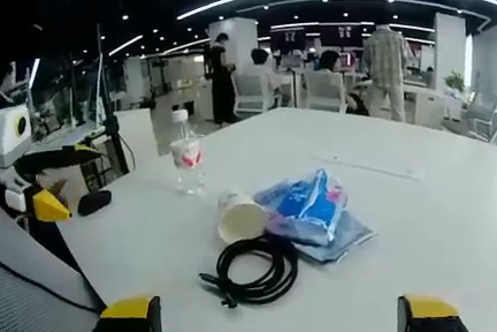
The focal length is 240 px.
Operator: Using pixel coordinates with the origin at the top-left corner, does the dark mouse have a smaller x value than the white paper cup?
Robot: Yes
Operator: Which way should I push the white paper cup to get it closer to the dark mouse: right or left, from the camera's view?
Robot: Left
